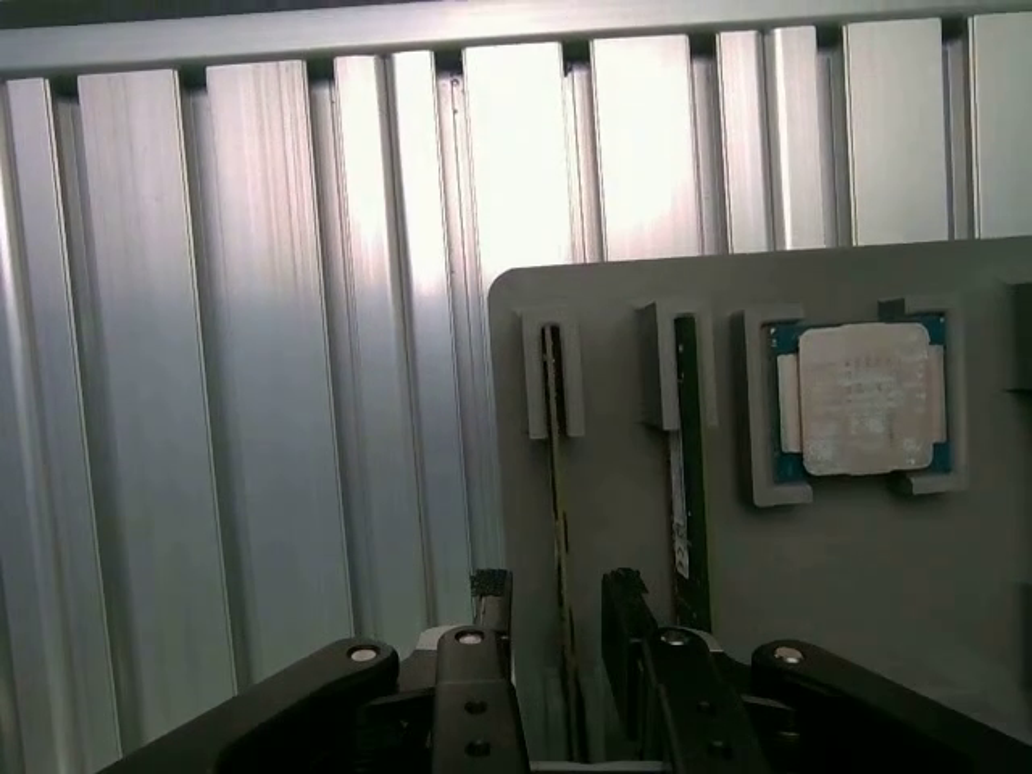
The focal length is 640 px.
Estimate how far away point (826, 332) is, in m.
0.179
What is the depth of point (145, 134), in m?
0.193
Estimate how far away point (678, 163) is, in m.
0.197
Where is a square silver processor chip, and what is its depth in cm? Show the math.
Position in the image: (868, 379)
Edge pixels: (869, 325), (873, 473)
Size in pixels = √((873 − 869)² + (473 − 325)²) = 148 px
Actual size ≈ 4.3 cm
Depth = focal length × actual size ÷ size in pixels = 640 × 4.3 ÷ 148 = 18.6 cm
